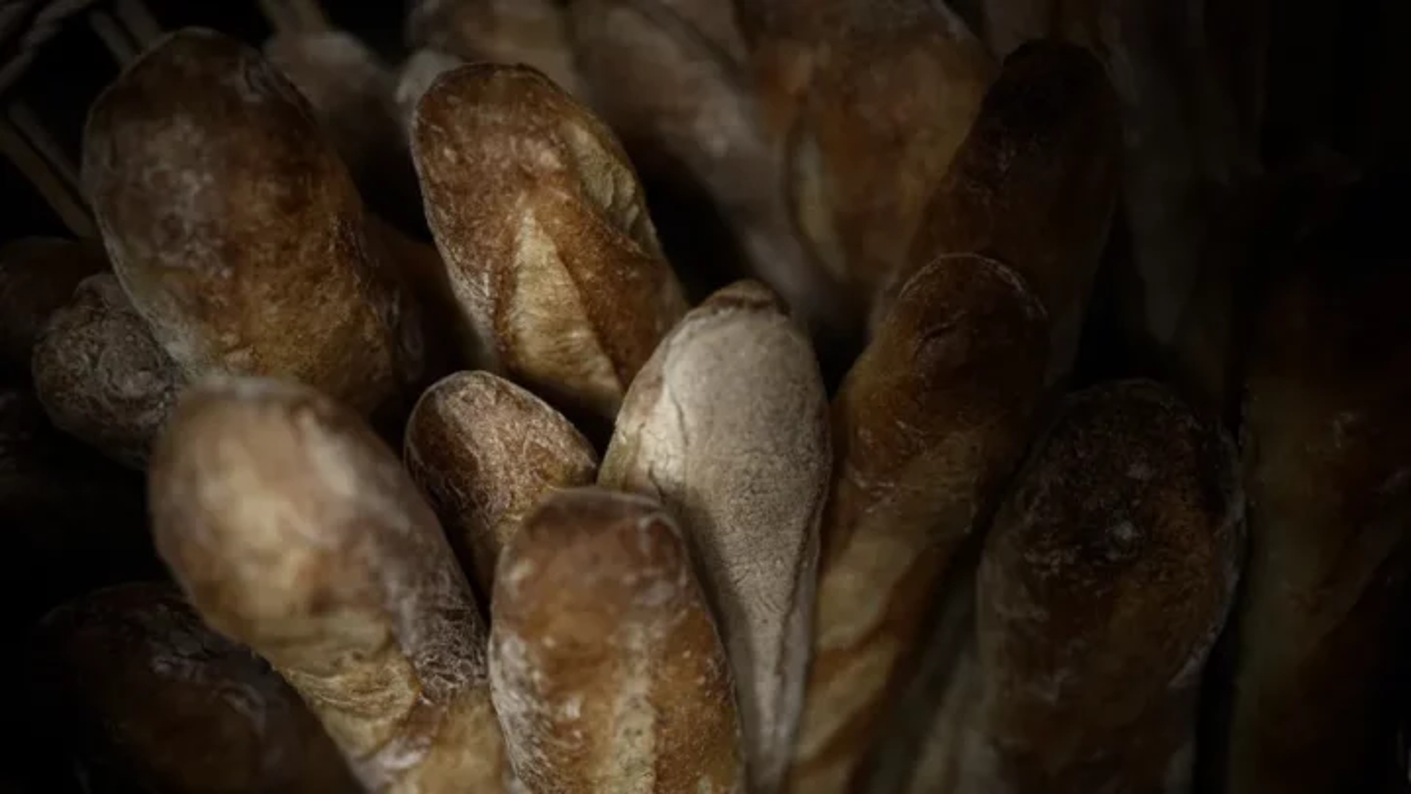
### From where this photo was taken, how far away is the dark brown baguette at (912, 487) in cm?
69.7 cm

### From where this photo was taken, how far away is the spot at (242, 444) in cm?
59.7 cm

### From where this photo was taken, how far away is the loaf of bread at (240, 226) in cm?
65.1 cm

